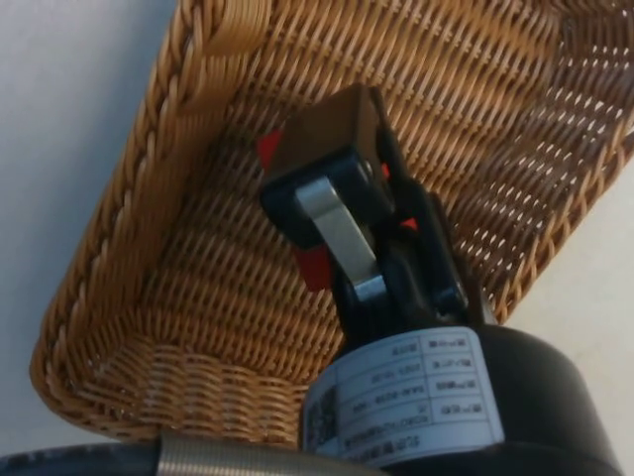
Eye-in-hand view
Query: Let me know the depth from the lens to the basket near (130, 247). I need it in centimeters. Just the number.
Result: 27.7
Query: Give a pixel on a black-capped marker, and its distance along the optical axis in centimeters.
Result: can't see any black-capped marker
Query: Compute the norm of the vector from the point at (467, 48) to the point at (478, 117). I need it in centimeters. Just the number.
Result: 3.3
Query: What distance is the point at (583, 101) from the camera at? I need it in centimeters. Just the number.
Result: 27.0
